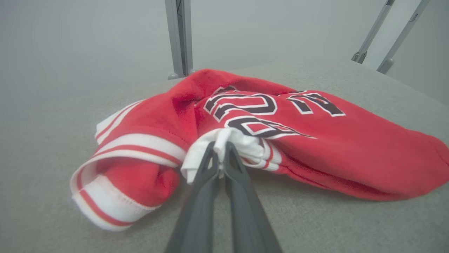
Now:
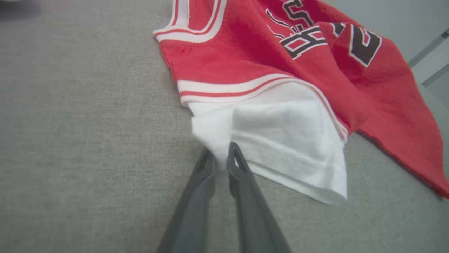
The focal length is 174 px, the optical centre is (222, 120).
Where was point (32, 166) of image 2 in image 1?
out of view
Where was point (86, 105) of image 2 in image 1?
out of view
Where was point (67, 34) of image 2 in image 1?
out of view
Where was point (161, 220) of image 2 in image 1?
out of view
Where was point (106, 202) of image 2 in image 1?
out of view
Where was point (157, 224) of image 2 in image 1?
out of view
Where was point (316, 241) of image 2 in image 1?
out of view
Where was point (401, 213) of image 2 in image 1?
out of view
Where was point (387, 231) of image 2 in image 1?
out of view
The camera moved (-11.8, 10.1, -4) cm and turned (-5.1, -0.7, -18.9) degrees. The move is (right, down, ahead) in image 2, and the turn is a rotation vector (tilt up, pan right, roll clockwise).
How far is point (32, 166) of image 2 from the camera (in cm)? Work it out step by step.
Same point in image 1: out of view, so can't triangulate
Estimated depth ≈ 8.1 cm
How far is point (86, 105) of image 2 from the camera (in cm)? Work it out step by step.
Same point in image 1: out of view, so can't triangulate
Estimated depth ≈ 10.5 cm
